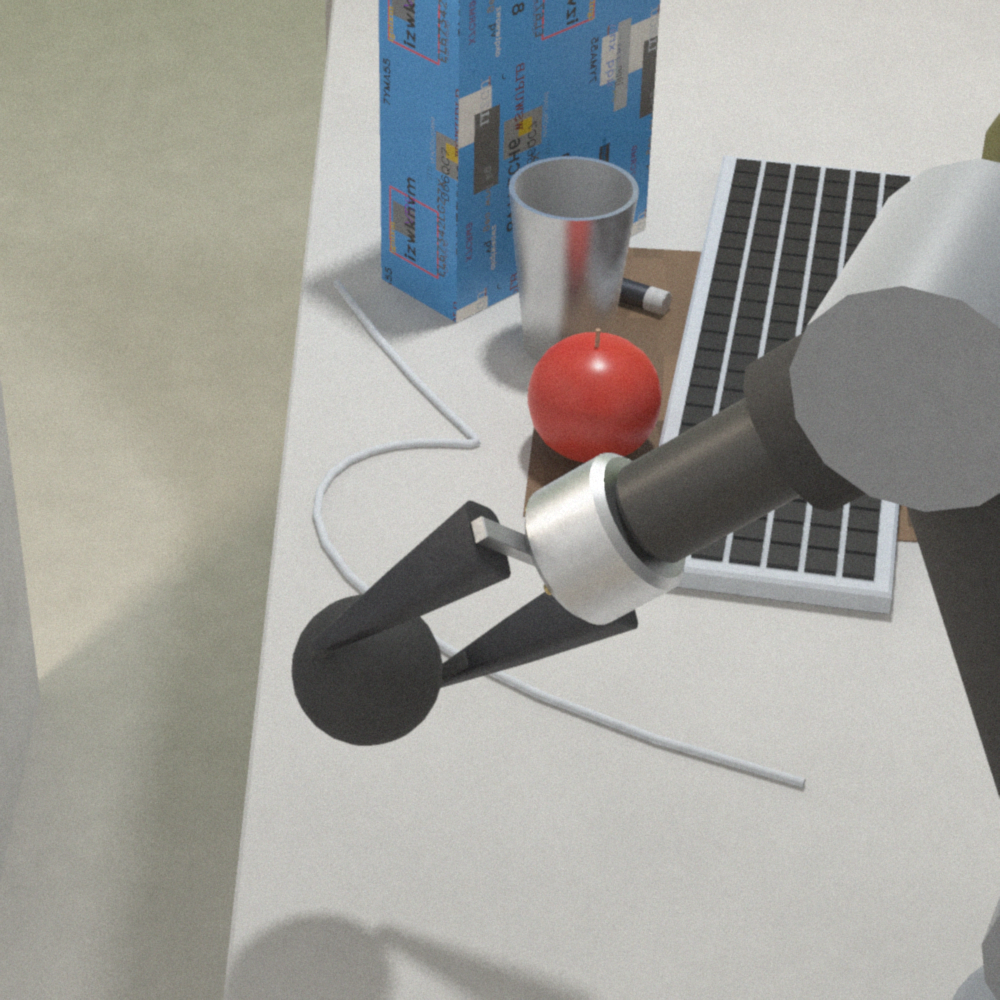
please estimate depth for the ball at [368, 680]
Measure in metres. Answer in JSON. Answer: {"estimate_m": 0.97}
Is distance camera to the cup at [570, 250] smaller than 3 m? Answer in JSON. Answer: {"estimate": true}
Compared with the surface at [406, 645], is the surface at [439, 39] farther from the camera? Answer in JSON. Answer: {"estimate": true}
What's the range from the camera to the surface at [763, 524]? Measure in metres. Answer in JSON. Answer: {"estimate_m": 1.24}
